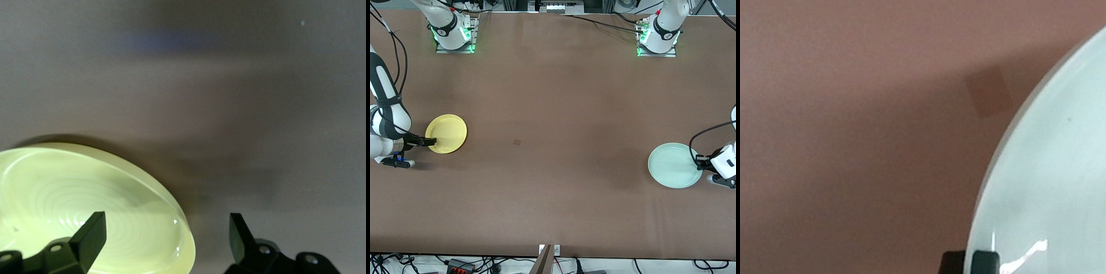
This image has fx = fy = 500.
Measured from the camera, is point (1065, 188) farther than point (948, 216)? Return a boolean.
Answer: false
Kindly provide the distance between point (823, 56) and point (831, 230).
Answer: about 0.115 m
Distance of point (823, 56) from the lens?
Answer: about 0.328 m
